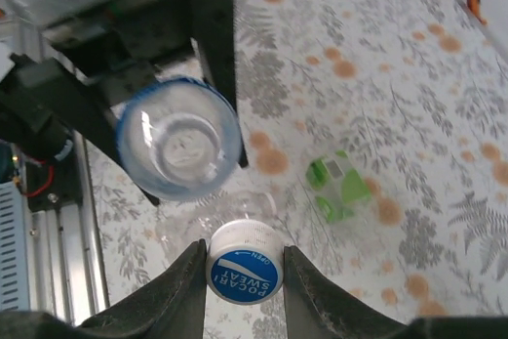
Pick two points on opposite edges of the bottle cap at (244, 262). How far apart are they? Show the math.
True size ≈ 3.1 cm
Endpoints: (244, 219), (244, 304)
Size in the image = 304 − 219 = 85 px
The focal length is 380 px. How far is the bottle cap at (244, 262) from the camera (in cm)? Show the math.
Depth = focal length × true size / size in the image = 380 × 3.1 / 85 = 13.9 cm
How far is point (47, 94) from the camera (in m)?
0.19
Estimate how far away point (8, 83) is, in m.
0.42
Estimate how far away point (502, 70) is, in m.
0.64
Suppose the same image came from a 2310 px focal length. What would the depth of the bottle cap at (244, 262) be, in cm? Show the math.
Depth = focal length × true size / size in the image = 2310 × 3.1 / 85 = 84.2 cm
